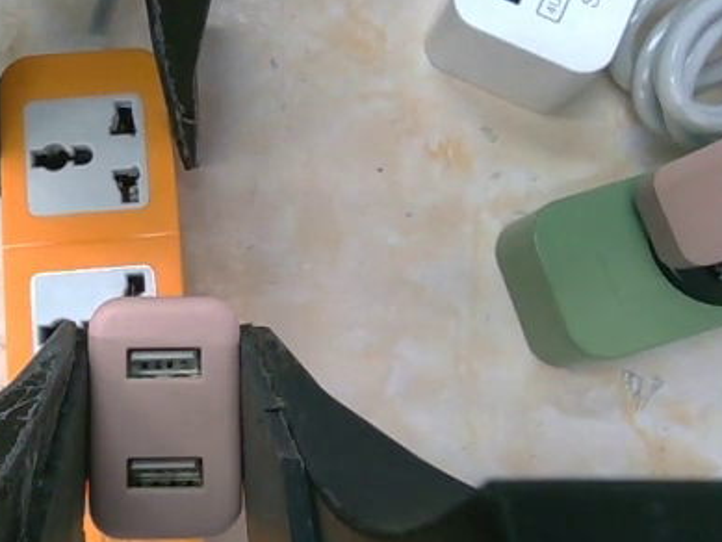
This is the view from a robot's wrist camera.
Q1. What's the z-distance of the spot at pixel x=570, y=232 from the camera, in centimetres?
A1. About 23.3 cm from the camera.

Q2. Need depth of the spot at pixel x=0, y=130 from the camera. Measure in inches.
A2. The camera is 8.3 in from the spot at pixel x=0, y=130.

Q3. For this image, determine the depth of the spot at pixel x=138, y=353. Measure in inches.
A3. Depth: 5.0 in.

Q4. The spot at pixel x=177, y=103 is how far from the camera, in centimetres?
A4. I'd estimate 20.4 cm.

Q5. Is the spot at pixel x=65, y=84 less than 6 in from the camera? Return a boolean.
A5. False

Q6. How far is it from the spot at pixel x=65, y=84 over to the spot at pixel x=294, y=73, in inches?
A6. Around 3.0 in.

